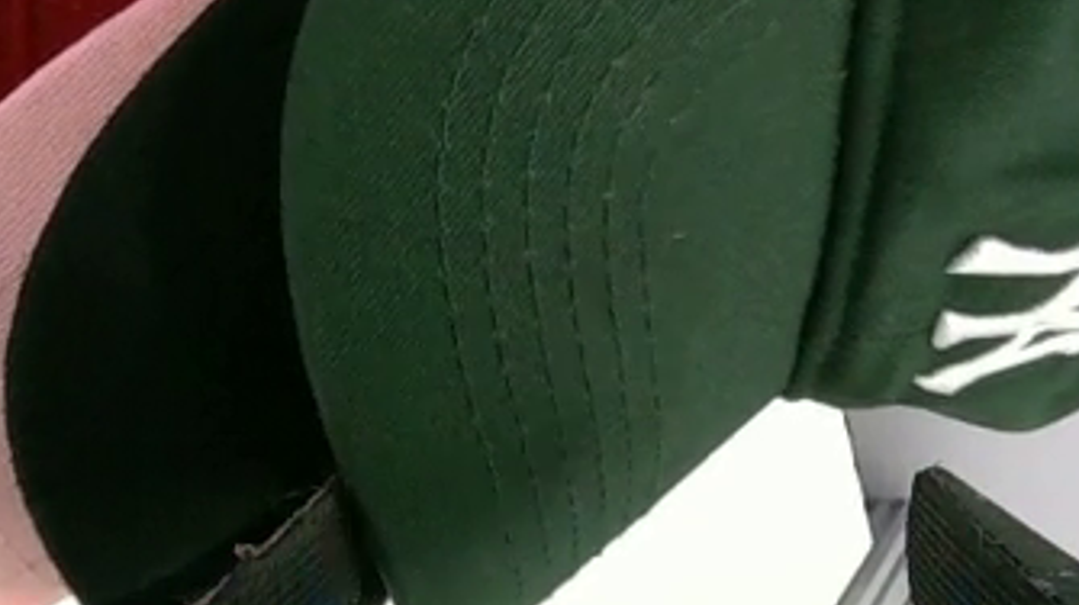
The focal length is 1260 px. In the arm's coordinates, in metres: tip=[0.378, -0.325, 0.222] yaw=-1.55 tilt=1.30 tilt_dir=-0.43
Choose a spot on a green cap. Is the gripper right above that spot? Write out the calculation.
Green cap: at (900, 8)
Going straight down, the gripper lands at: (552, 483)
Error right in the image ≈ 0.011 m
Error up in the image ≈ 0.055 m
Image right, in the arm's axes = (cos(yaw), sin(yaw)) = (cos(-1.55), sin(-1.55)) = (0.021, -1.000)
Image up, in the arm's axes = (-sin(yaw), cos(yaw)) = (1.000, 0.021)
Move = error right × image right + error up × image up = 0.011 × (0.021, -1.000) + 0.055 × (1.000, 0.021) = (0.055, -0.010) m
New position = tip + move = (0.378, -0.325) + (0.055, -0.010) = (0.433, -0.335) m
Distance to move = √(0.055² + (-0.010)²) = 0.056 m
Lined up (within 0.02 m)? 0.056 ≥ 0.02, so no
